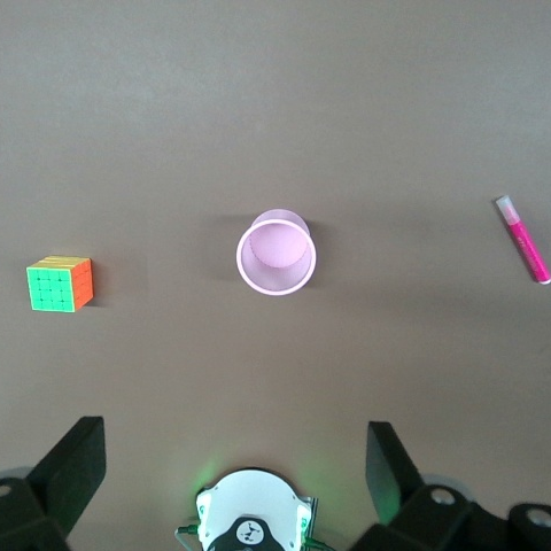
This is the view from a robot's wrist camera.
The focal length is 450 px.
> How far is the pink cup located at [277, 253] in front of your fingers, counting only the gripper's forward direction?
0.433 metres
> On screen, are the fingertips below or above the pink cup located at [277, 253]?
below
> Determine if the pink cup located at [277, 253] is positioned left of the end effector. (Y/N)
N
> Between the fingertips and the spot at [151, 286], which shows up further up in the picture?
the spot at [151, 286]
